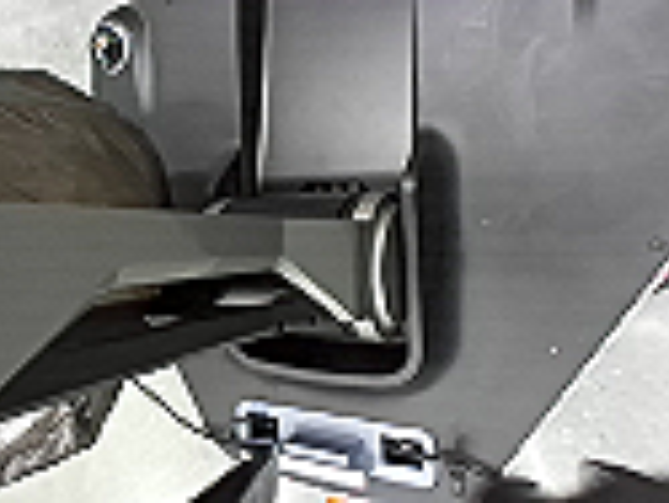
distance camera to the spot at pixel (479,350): 391 millimeters.
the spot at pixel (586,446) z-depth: 689 millimeters.
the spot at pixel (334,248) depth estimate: 327 millimeters.
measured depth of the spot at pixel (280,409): 507 millimeters.
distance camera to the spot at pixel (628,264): 344 millimeters.
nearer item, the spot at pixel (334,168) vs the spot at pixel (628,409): The spot at pixel (334,168).
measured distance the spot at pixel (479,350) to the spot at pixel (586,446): 441 millimeters.
